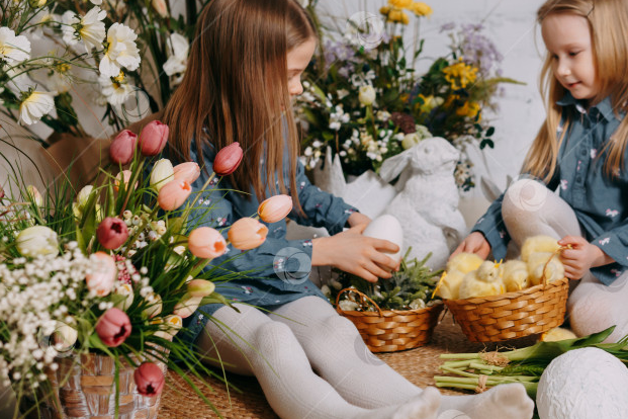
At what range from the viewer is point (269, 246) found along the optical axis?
128cm

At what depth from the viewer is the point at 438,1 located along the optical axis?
2.19 metres

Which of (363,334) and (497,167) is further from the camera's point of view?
(497,167)

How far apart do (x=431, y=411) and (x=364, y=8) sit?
1.56m

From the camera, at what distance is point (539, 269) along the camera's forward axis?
1.24 m

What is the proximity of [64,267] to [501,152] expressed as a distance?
1780 mm

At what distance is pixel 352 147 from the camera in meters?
1.67

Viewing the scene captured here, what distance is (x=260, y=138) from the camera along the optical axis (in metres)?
1.30

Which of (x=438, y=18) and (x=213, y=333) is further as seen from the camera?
(x=438, y=18)

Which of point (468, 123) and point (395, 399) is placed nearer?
point (395, 399)

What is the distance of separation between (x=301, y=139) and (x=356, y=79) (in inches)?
7.6

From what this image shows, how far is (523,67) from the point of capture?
222 centimetres

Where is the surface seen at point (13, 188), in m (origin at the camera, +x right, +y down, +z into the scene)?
(-0.59, -0.04, 1.45)

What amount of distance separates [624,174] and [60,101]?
3.95ft

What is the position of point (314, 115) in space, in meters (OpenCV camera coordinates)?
(0.00, -0.22, 1.67)

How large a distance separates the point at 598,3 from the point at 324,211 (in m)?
0.69

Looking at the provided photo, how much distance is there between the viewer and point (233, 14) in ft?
4.33

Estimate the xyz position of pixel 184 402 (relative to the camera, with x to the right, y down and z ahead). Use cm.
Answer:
(-21, 31, 116)

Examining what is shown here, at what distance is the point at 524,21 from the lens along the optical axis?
2178 millimetres

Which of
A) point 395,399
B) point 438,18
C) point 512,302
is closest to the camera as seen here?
point 395,399

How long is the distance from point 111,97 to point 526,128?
4.73 ft

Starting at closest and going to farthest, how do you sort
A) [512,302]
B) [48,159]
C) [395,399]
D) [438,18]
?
[395,399], [512,302], [48,159], [438,18]

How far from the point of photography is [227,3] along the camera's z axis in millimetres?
1328
